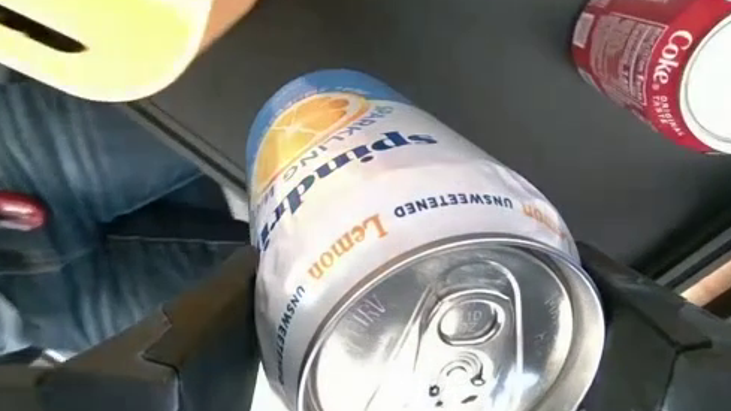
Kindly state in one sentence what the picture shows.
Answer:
The picture shows a close view of a beverage can between two dark gripper jaws, with another can and a yellow object nearby.
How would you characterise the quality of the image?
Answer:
The image is somewhat soft, and the yellow object in the corner is overexposed.
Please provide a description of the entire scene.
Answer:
A Spindrift lemon sparkling water can is held between the dark jaws of a gripper, with its top facing the camera. A red Coke can is visible at the upper right and a yellow object at the upper left, against a dark grey surface. Blue denim fabric appears on the left side.
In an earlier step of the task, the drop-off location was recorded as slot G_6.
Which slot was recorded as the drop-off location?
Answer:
Slot G_6.
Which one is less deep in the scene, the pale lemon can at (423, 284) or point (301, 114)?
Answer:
the pale lemon can at (423, 284)
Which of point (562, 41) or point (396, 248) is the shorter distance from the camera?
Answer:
point (396, 248)
